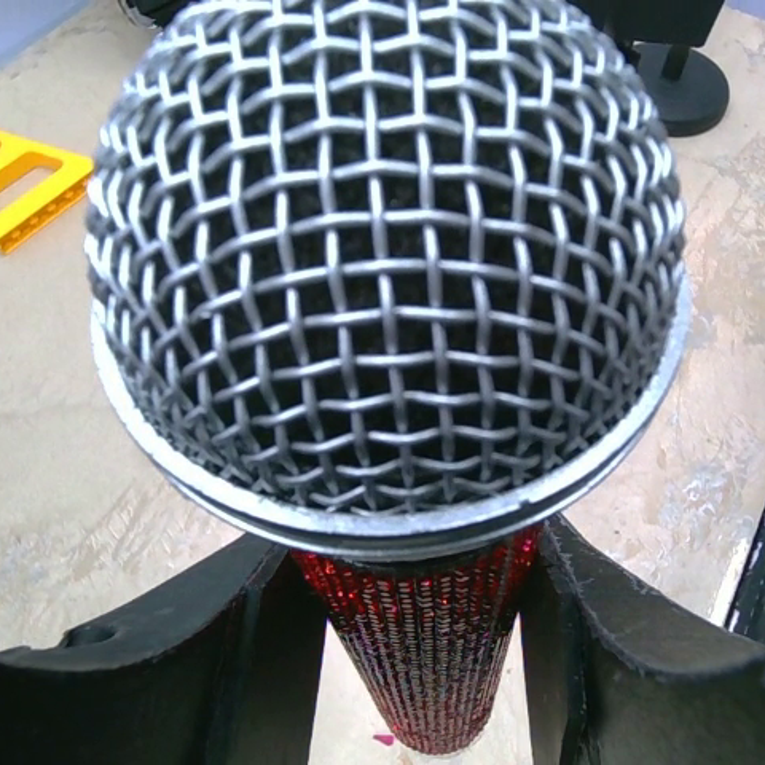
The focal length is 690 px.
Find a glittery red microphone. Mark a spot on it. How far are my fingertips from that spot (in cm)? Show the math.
Where the fingertips would meet: at (424, 501), depth ≈ 14.8 cm
Glittery red microphone: at (388, 214), depth ≈ 5.3 cm
Ahead = object depth - fingertip depth = 5.3 - 14.8 = -9.5 cm
Right of the fingertips ≈ 0.2 cm
Down from the fingertips ≈ -3.8 cm
Total distance = √(ahead² + right² + down²) = √((-9.5)² + 0.2² + (-3.8)²) = 10.2 cm
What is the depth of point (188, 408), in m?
0.062
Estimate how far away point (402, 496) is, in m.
0.062
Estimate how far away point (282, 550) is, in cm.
10.6
